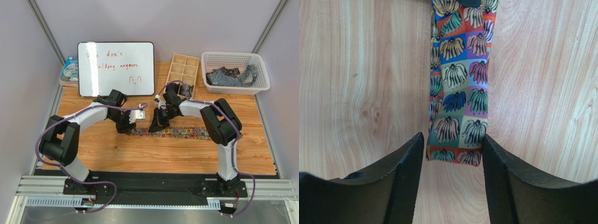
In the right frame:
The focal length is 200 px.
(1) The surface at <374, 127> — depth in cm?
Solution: 18.6 cm.
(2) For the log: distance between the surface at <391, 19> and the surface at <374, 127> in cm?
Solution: 9.3 cm.
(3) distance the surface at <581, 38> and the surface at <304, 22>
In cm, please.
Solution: 22.5 cm.
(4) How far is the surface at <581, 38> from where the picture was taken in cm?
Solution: 16.3 cm.
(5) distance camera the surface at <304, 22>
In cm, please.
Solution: 16.4 cm.
